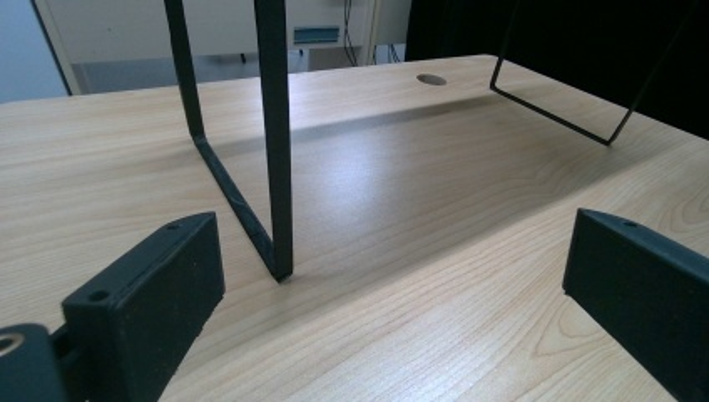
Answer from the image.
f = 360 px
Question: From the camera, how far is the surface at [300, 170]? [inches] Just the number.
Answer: 13.6

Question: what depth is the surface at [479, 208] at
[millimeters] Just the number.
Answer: 324

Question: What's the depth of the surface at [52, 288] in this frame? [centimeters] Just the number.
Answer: 22.5

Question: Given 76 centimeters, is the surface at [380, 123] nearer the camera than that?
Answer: yes

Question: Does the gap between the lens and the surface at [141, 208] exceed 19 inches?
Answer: no

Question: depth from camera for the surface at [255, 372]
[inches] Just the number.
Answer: 7.4

